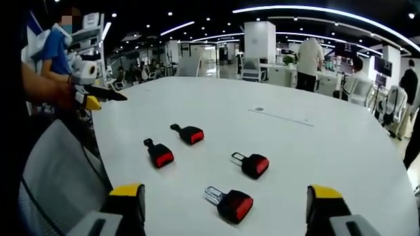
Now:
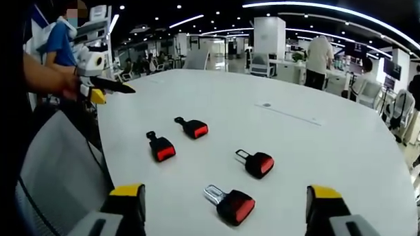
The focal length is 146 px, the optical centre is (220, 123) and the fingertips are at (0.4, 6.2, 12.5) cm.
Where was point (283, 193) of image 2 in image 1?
[279, 192]
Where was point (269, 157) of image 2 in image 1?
[264, 158]
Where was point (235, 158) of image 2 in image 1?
[231, 161]
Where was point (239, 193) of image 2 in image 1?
[237, 192]
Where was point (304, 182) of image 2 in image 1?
[301, 181]
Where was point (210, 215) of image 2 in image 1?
[210, 214]
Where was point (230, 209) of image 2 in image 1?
[229, 208]
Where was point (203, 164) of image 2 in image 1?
[201, 168]
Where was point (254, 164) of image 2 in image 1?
[250, 166]
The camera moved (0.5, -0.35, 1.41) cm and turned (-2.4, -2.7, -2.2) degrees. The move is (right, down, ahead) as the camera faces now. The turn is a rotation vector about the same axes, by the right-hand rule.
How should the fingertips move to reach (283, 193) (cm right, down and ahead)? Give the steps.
Same point in image 1: (279, 192)
Lens distortion: too large to triangulate
Depth: about 23.0 cm
Right of the camera: about 11.6 cm
Down from the camera: about 13.1 cm
Offset = (right, down, depth) - fingertips = (11.6, 13.1, 23.0) - (0.4, 6.2, 12.5) = (11.2, 6.9, 10.5) cm
Would the fingertips close on that exact spot? no
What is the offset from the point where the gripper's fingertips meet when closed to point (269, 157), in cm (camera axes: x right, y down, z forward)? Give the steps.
Same point in image 1: (264, 158)
Lens distortion: small
With the camera's turn undone = (264, 158) rotated by (2.4, 2.7, 2.2) degrees = (270, 154)
Shift in y = 154 - 157 = -3 px, too small to triangulate
Depth: about 28.2 cm
Right of the camera: about 10.0 cm
Down from the camera: about 7.0 cm
Offset = (right, down, depth) - fingertips = (10.0, 7.0, 28.2) - (0.4, 6.2, 12.5) = (9.6, 0.8, 15.7) cm
Would the fingertips close on that exact spot? no
